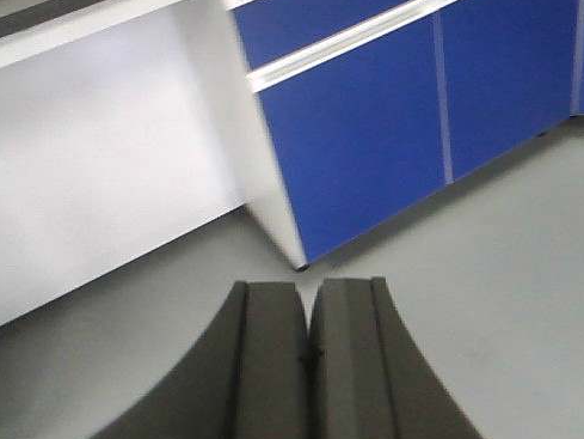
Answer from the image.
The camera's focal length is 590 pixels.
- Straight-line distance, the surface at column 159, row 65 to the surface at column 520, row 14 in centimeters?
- About 75.0 centimetres.
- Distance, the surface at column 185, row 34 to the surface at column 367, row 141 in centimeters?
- About 42.0 centimetres.
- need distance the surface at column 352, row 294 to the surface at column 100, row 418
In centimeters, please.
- About 119.9 centimetres.
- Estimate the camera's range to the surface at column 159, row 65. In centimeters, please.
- About 121.5 centimetres.
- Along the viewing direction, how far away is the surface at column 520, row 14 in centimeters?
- About 116.1 centimetres.
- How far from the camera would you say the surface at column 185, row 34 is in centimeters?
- About 115.1 centimetres.
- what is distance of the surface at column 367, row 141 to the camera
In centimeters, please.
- About 113.8 centimetres.
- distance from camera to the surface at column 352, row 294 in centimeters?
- About 10.7 centimetres.
